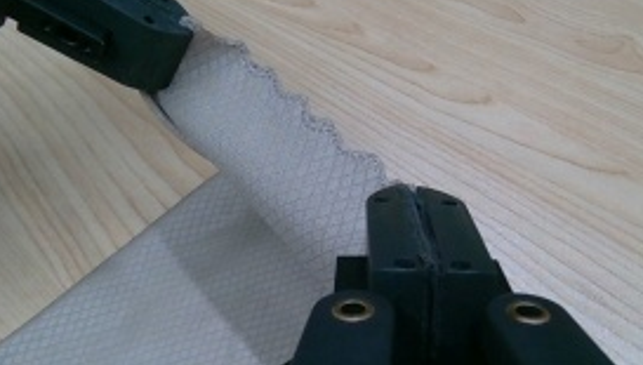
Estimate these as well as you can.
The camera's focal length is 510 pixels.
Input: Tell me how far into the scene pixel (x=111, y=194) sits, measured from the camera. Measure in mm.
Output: 226 millimeters
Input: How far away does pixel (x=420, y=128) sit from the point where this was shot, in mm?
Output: 223 millimeters
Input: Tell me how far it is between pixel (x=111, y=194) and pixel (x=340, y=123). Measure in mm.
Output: 102 millimeters
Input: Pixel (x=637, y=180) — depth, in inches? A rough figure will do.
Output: 7 inches
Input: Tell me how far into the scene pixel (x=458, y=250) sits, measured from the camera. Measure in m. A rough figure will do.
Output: 0.08 meters
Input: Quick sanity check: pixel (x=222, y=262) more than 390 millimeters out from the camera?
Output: No
